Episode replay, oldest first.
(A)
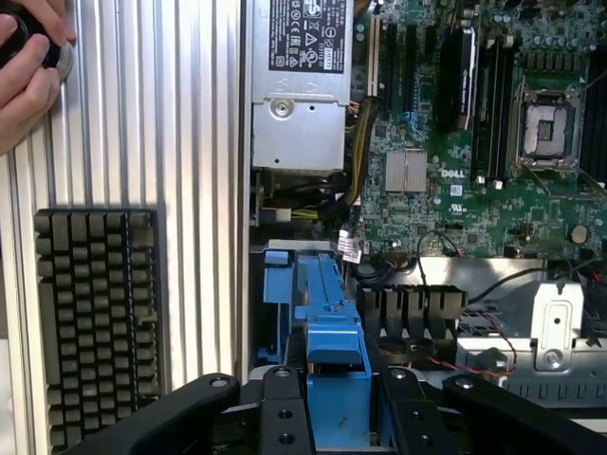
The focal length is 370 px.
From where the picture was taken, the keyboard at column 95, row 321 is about 39.9 cm away.
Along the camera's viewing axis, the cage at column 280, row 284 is 27.6 cm out.
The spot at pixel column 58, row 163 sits 41.5 cm from the camera.
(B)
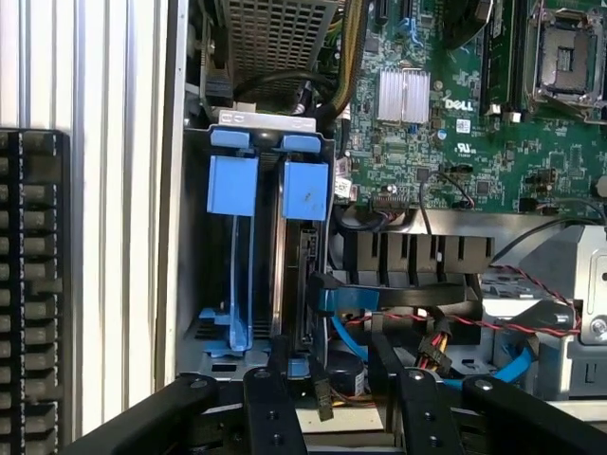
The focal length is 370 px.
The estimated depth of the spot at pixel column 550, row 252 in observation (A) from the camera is 42.5 cm.
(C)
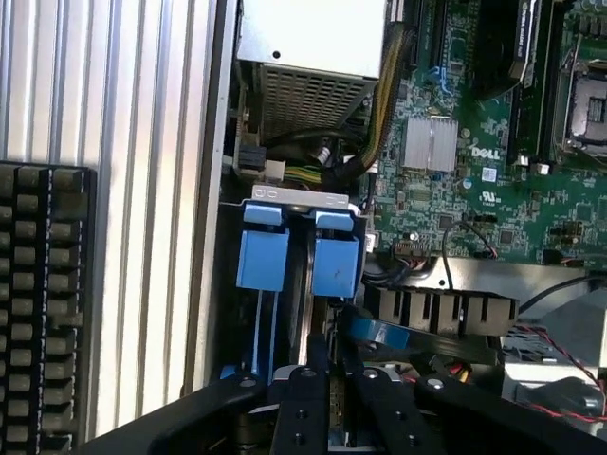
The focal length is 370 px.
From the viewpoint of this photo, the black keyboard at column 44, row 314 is 28.1 cm away.
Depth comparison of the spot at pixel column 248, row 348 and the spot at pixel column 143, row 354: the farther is the spot at pixel column 143, row 354.
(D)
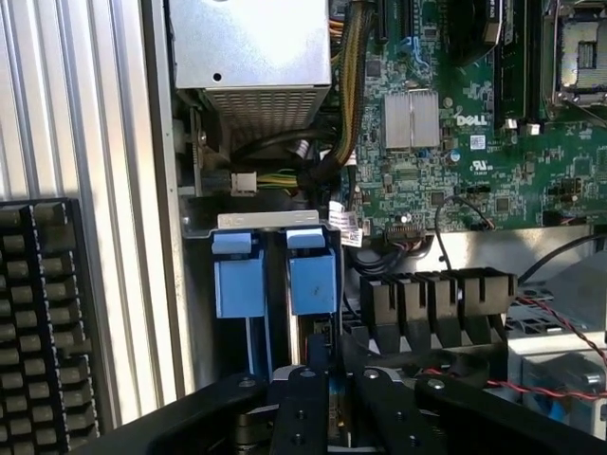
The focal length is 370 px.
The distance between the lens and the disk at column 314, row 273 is 17.0 cm.
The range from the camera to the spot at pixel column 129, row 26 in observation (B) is 31.3 cm.
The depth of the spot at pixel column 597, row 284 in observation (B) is 26.3 cm.
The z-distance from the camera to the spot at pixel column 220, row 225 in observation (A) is 43.2 cm.
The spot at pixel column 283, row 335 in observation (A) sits 30.9 cm from the camera.
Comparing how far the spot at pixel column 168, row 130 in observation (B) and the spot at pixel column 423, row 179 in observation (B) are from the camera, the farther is the spot at pixel column 423, row 179 in observation (B).
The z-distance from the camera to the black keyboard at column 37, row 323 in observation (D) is 28.4 cm.
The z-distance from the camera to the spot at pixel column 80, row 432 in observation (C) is 30.2 cm.
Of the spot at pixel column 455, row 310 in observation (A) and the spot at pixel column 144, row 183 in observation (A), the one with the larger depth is the spot at pixel column 144, row 183 in observation (A).
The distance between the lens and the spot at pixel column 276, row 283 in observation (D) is 19.3 cm.
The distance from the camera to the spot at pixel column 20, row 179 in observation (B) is 27.5 cm.
